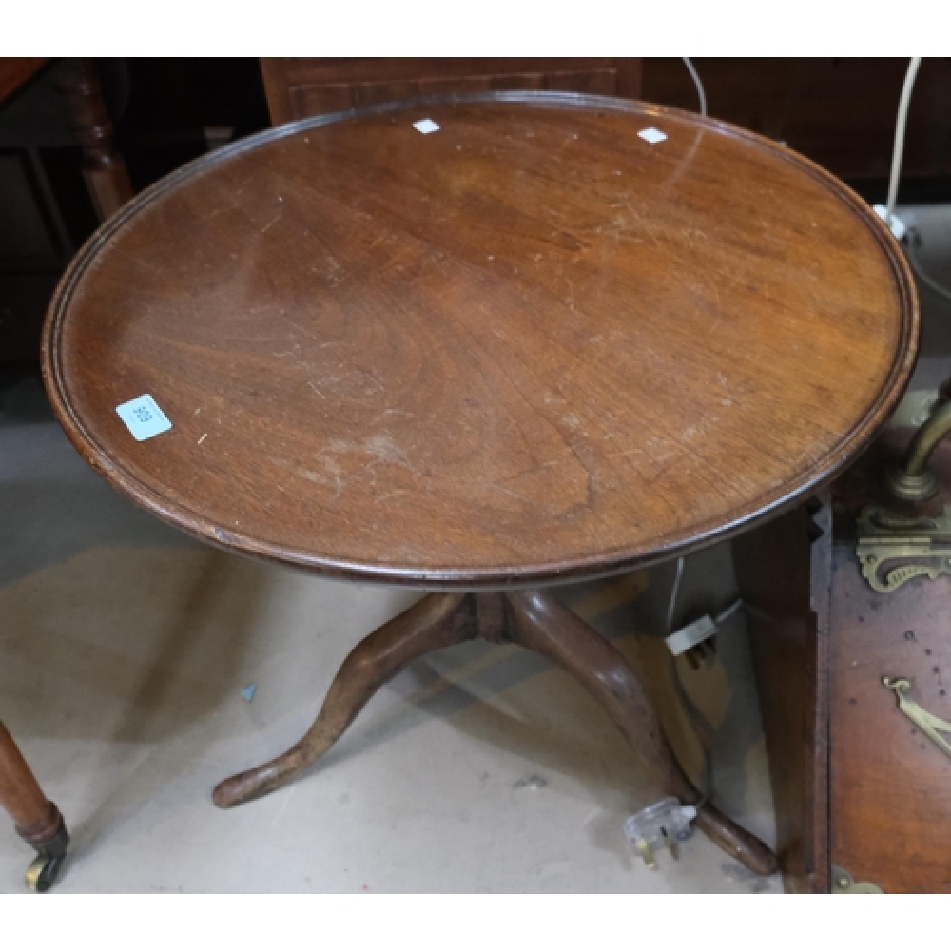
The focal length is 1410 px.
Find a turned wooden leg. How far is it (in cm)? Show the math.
Location: (624, 710)
Edge pixels: (522, 592), (767, 873)
Size in the image = sqrt((767 - 522)**2 + (873 - 592)**2) = 373 px
True size ~ 34.0 cm
Distance = focal length * true size / size in the image = 1410 * 34.0 / 373 = 128.5 cm
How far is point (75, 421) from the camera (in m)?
1.023
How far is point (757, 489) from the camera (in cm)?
96.0
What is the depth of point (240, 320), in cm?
110.5
